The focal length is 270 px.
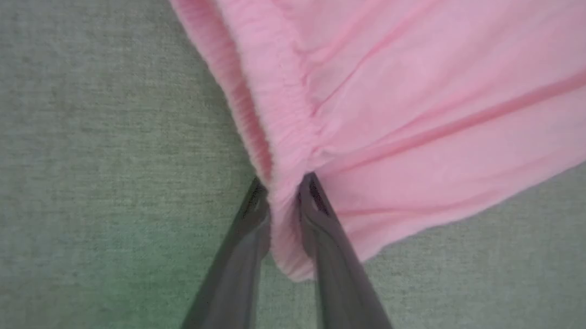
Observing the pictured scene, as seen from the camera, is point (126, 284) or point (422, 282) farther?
point (422, 282)

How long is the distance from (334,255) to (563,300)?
14.7cm

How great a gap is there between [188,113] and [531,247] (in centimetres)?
15.7

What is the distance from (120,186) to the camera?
86 millimetres

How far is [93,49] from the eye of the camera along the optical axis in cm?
8.2

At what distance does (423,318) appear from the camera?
0.381 ft

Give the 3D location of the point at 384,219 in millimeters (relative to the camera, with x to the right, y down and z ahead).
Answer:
(33, 20, 100)

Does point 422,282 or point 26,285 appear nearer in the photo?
point 26,285

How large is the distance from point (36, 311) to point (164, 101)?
8.7 centimetres

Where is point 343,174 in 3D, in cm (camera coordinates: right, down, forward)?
(1.8, 0.3, 9.7)

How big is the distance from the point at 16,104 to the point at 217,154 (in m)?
0.07

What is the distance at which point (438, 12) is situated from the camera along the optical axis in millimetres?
98

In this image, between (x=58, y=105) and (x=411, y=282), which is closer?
(x=58, y=105)

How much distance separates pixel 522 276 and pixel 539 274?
1.1 centimetres

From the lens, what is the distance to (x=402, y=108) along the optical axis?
0.317 feet

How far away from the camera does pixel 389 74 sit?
9.4cm

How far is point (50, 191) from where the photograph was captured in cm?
8.2

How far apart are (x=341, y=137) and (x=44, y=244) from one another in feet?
0.35

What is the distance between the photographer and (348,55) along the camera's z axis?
0.09 meters

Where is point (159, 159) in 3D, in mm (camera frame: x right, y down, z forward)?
(-45, -2, 88)

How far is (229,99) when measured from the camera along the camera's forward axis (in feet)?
0.28
